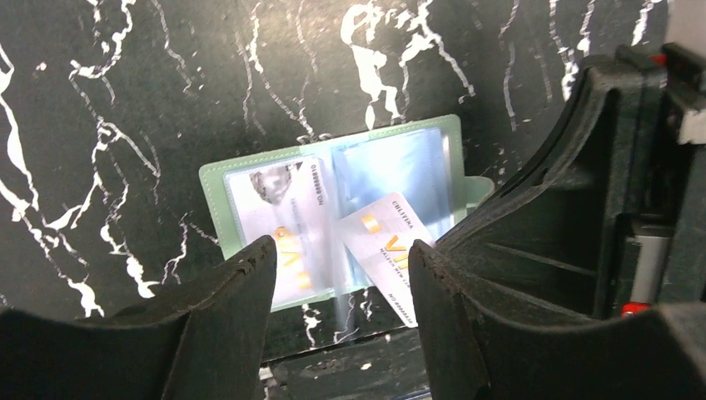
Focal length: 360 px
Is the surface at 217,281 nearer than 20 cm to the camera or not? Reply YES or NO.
YES.
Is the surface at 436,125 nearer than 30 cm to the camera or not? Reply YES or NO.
YES.
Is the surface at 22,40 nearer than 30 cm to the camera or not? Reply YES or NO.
YES.
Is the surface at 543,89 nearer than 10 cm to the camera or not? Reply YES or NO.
NO.
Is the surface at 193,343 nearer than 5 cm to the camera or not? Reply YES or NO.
NO.
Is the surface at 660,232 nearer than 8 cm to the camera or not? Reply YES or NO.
NO.
